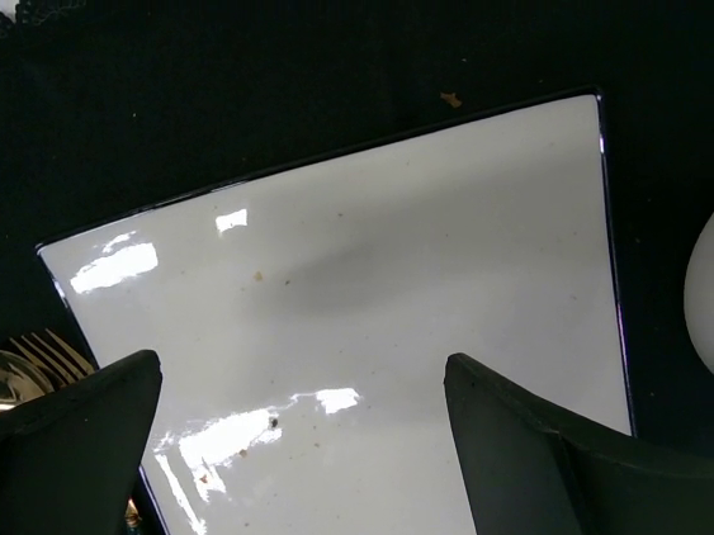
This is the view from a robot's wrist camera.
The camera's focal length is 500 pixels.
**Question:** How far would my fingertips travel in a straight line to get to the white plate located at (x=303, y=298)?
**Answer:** 5.7 centimeters.

